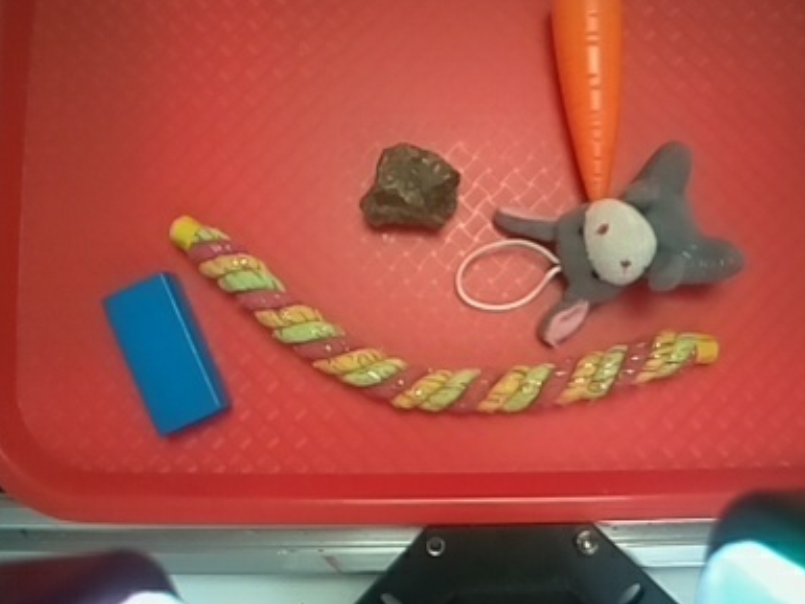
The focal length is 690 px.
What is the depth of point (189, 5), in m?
0.286
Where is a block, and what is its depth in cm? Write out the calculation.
Pixel: (164, 354)
Endpoints: (134, 283), (197, 424)
Size in pixels = √((197 - 134)² + (424 - 283)²) = 154 px
Actual size ≈ 6.1 cm
Distance from the camera = focal length × actual size / size in pixels = 690 × 6.1 / 154 = 27.3 cm
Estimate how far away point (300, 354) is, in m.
0.270
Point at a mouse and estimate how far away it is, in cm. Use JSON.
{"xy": [630, 243], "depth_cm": 24.5}
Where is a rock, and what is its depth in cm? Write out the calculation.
Pixel: (410, 187)
Endpoints: (372, 179), (457, 208)
Size in pixels = √((457 - 372)² + (208 - 179)²) = 90 px
Actual size ≈ 3.6 cm
Distance from the camera = focal length × actual size / size in pixels = 690 × 3.6 / 90 = 27.6 cm
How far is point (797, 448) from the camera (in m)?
0.279
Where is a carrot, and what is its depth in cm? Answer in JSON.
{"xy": [586, 38], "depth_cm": 27.0}
